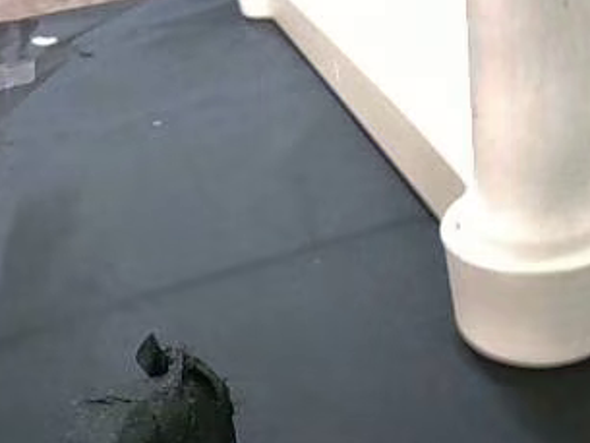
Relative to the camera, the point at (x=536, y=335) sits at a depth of 19.8 centimeters.
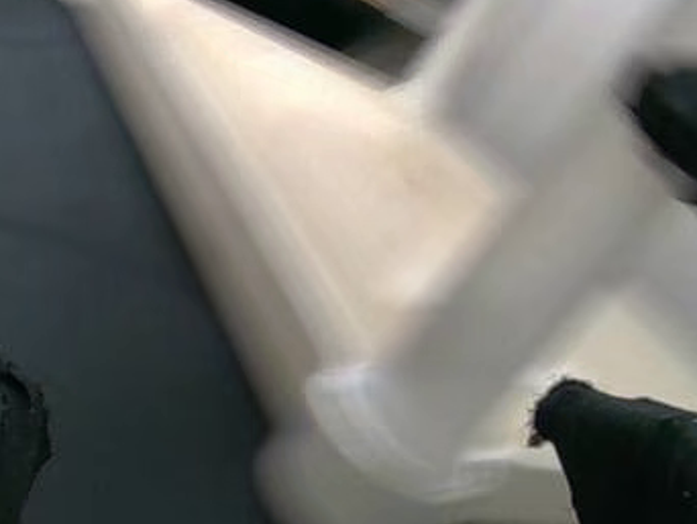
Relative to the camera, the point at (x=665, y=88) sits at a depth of 19.4 centimeters.
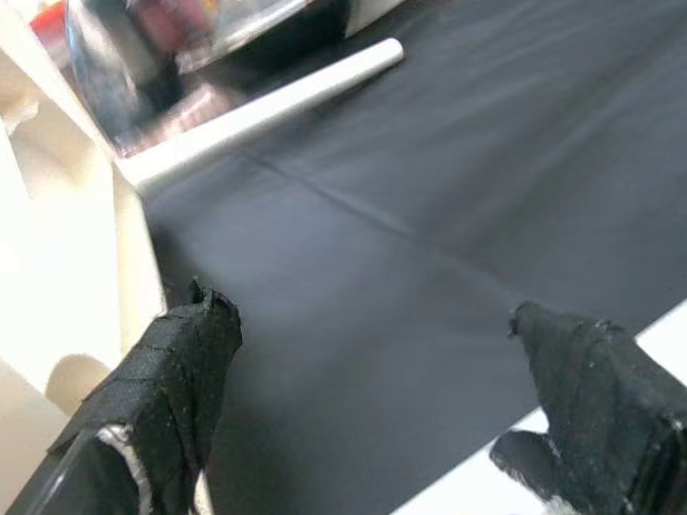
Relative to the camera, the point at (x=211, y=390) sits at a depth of 8.7 centimeters.
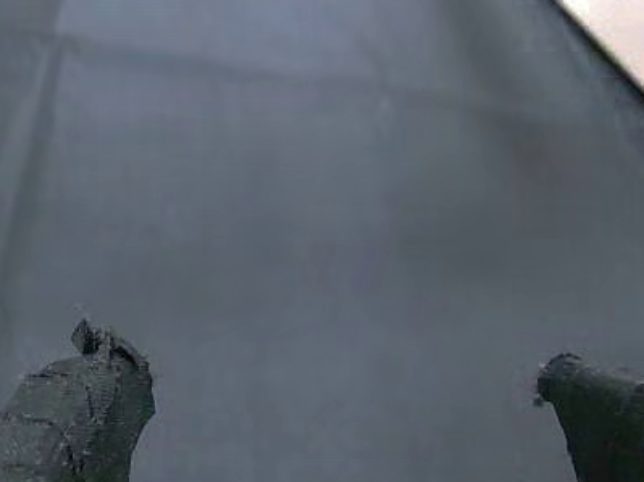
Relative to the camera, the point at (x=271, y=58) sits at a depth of 25.8 centimeters.
